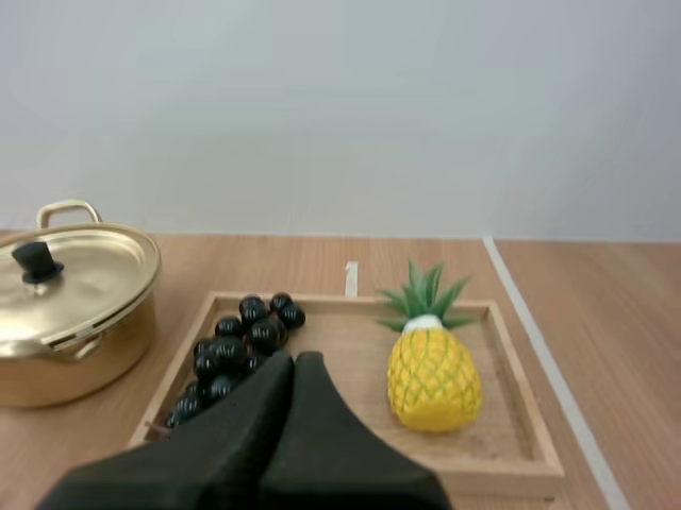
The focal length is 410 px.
In this image, the depth of the surface at (557,438) is roughly 27.8 cm.
From the look of it, the toy pineapple near (431,374) is 24.6 cm from the camera.
The camera sees the surface at (222,85) at a depth of 41.2 cm.
Weighing the surface at (201,374) against the surface at (341,383) for camera distance, the nearer is the surface at (201,374).
From the lens, the surface at (192,196) is about 48.7 cm away.
Going straight from the surface at (192,196) to the surface at (201,374) covers 28.9 cm.
The real-world distance between the surface at (341,383) and the toy pineapple near (431,374) is approximately 8.6 cm.
